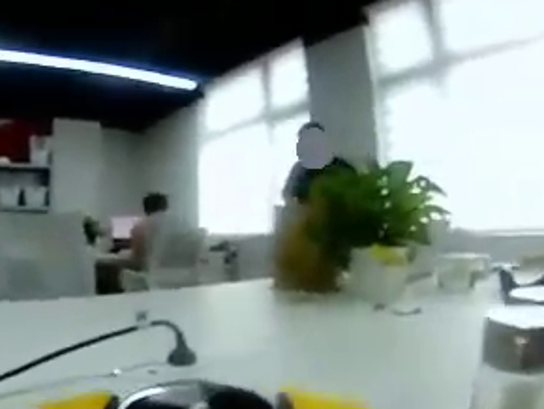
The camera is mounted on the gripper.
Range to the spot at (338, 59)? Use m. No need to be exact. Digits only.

3.1

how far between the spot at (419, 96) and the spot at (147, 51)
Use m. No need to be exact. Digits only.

2.8

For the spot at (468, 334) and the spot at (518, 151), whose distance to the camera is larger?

spot at (518, 151)

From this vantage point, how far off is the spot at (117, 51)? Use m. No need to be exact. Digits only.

3.7

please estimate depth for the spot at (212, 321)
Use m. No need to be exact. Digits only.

0.7

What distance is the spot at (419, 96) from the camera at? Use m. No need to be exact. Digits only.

2.6

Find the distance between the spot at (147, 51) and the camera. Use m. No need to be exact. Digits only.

3.8

